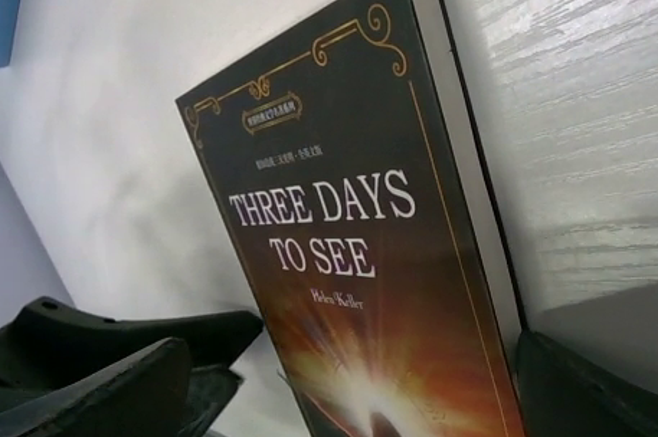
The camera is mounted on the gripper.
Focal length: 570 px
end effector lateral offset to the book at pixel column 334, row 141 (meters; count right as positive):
-0.005
